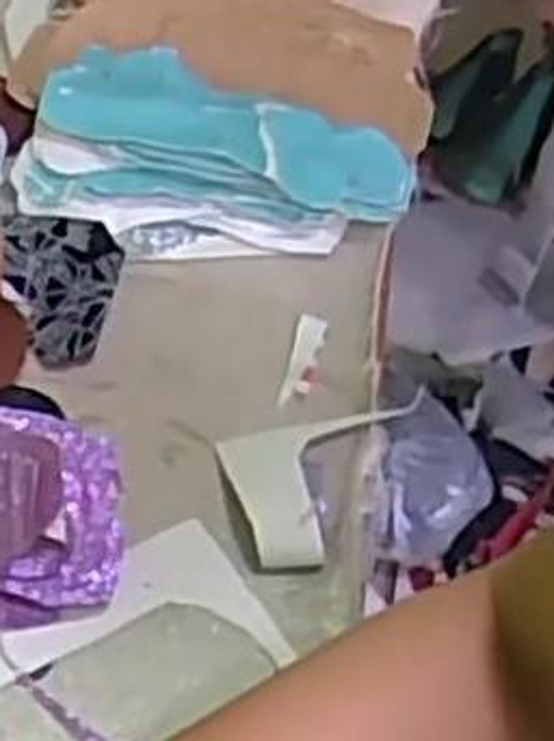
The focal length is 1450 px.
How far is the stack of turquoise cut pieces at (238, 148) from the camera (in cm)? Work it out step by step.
Endpoints: (37, 102), (401, 217)
True size ≈ 20.4 cm
Size in the image = √((401 − 37)² + (217 − 102)²) = 382 px
Depth = focal length × true size / size in the image = 1450 × 20.4 / 382 = 77.4 cm
